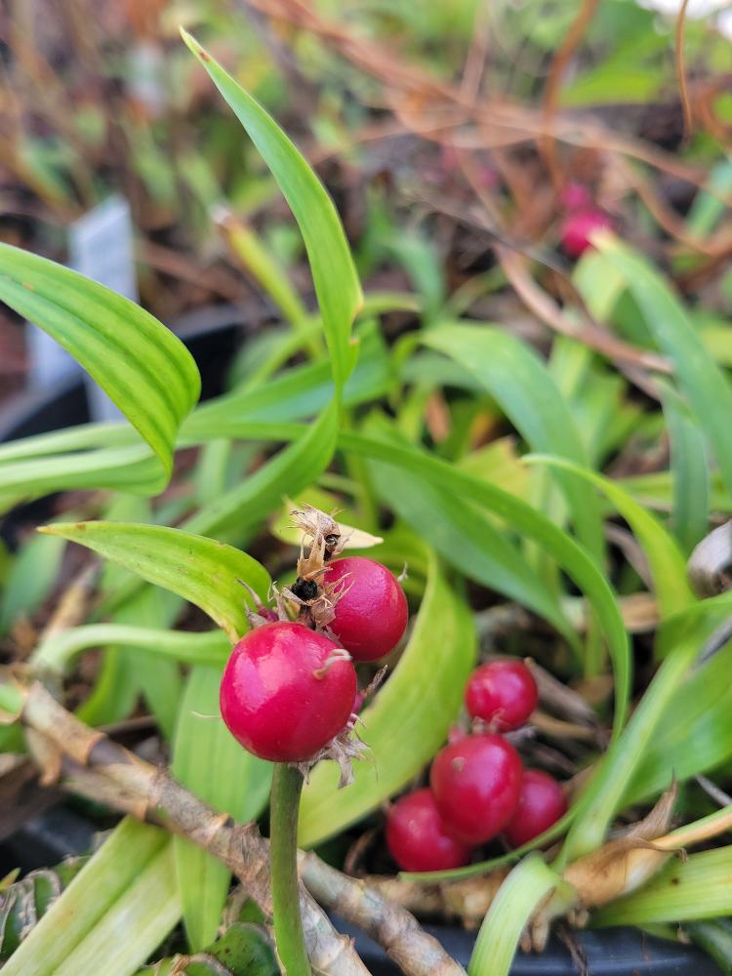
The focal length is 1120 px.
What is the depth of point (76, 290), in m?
0.130
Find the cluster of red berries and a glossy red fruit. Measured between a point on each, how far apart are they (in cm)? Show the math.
Cluster of red berries: at (311, 654), depth ~ 9.4 cm
Glossy red fruit: at (286, 692), depth ~ 9.2 cm
Gap across the image ~ 0.4 cm
Depth gap = 9.4 - 9.2 = 0.2 cm
Straight-line distance = sqrt(gap across the image**2 + depth gap**2) = sqrt(0.4**2 + 0.2**2) = 0.4 cm
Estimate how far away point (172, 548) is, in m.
0.115
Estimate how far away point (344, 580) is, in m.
0.101
